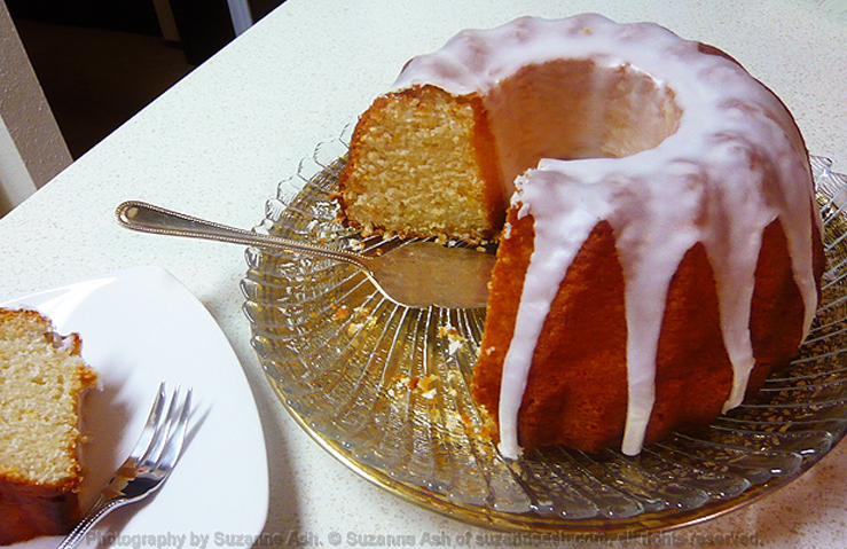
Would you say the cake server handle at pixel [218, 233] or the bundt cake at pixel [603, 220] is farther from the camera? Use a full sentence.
Given the cake server handle at pixel [218, 233] and the bundt cake at pixel [603, 220], the farther one from the lens is the cake server handle.
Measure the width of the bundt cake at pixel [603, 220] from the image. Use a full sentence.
The real-world width of the bundt cake at pixel [603, 220] is close to 212 millimetres.
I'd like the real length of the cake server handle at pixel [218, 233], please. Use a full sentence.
A ruler laid along the cake server handle at pixel [218, 233] would read about 130 millimetres.
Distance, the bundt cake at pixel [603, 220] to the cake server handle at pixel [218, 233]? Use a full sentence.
distance from the bundt cake at pixel [603, 220] to the cake server handle at pixel [218, 233] is roughly 199 millimetres
